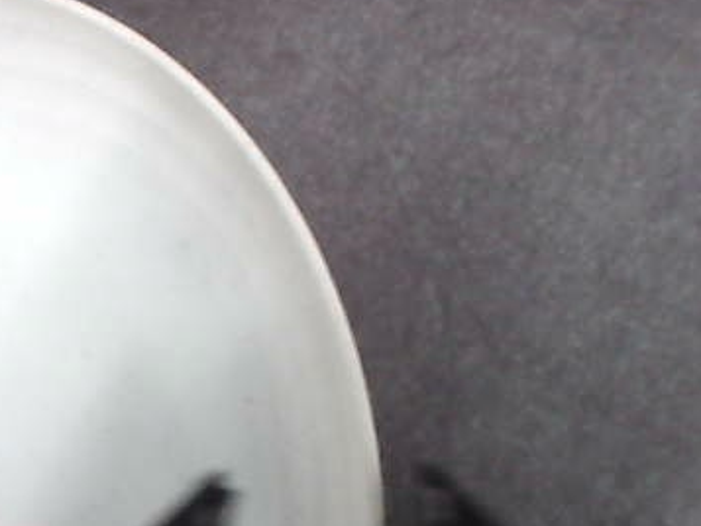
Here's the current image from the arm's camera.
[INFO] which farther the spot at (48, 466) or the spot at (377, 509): the spot at (48, 466)
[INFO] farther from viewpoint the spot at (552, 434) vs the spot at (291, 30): the spot at (291, 30)
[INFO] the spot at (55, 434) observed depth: 17 cm
